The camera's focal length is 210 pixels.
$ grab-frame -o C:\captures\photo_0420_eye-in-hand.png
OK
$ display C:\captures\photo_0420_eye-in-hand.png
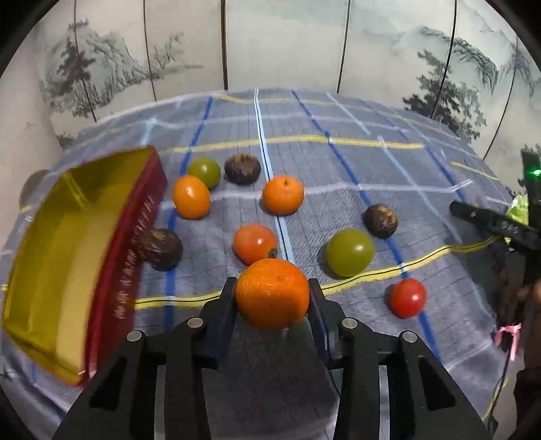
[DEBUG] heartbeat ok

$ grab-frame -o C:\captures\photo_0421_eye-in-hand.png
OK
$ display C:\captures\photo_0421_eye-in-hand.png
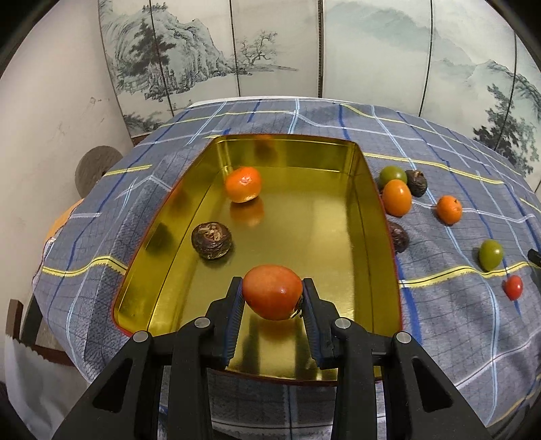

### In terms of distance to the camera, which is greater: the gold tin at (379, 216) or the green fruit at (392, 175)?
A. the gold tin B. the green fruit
B

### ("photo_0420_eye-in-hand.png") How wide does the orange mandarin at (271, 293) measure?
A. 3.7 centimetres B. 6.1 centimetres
A

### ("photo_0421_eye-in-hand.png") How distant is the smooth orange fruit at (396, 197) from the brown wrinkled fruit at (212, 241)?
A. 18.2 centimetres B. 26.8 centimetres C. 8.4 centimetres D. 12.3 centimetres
A

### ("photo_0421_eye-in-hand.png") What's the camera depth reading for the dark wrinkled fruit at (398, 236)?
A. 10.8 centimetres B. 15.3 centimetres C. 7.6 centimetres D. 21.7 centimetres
B

